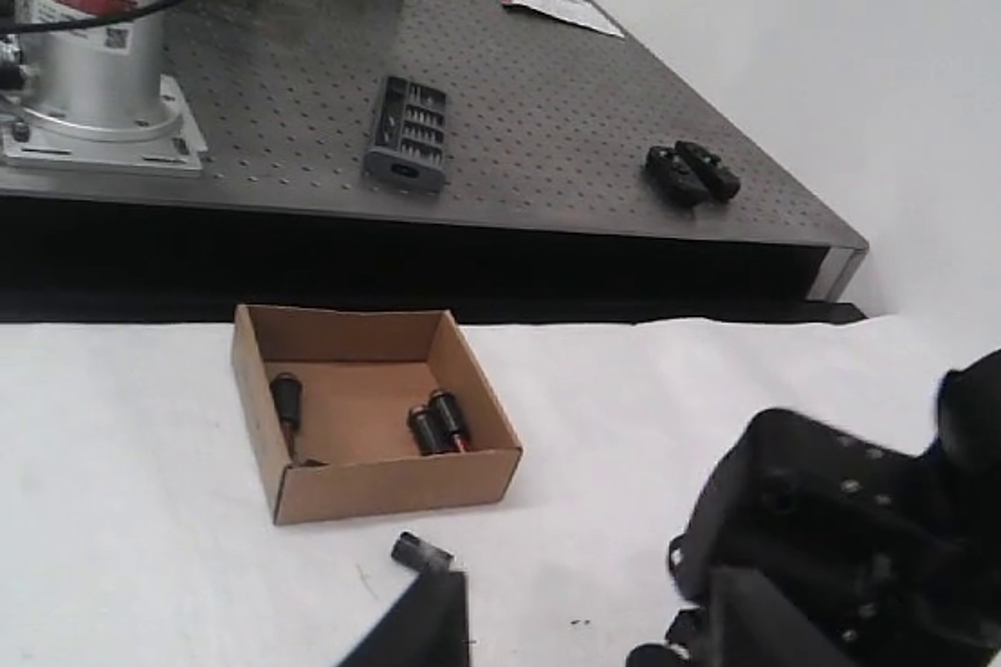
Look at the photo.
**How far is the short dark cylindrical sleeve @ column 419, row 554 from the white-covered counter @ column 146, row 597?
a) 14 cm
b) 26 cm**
a

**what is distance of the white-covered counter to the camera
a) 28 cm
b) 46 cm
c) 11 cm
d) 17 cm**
b

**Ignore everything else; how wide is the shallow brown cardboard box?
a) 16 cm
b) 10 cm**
a

